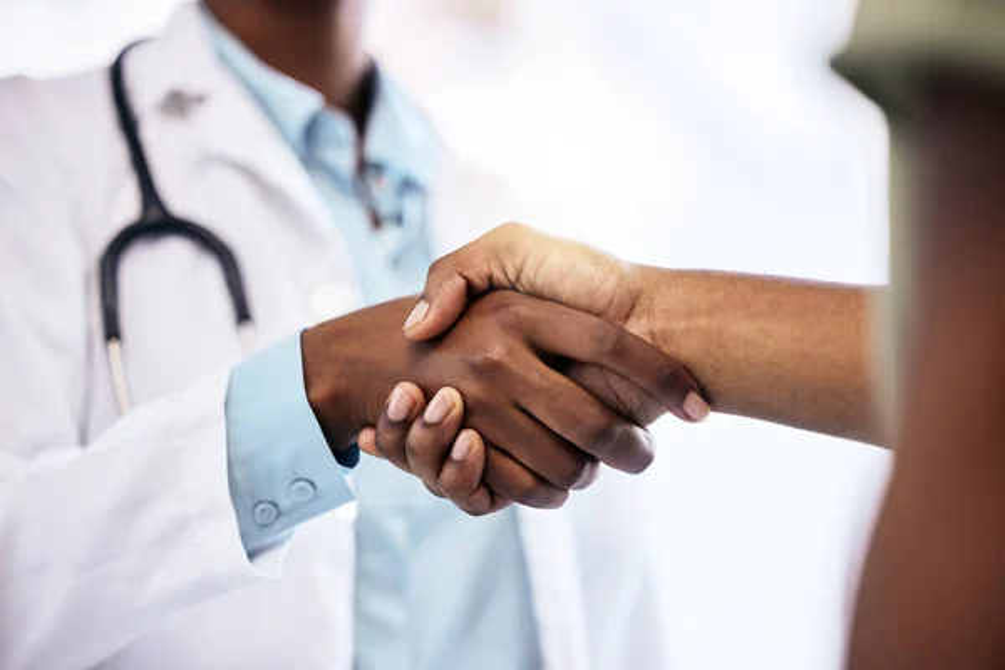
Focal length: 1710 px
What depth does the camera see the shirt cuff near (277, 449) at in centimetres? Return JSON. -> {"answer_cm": 80.6}
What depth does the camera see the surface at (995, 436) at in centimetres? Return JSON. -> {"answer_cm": 45.9}
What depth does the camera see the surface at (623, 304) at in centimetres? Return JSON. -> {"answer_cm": 81.3}
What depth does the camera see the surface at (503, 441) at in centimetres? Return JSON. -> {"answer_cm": 81.6}
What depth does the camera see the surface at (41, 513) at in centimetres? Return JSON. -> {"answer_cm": 78.8}
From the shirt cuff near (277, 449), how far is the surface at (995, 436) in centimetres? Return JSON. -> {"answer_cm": 42.2}
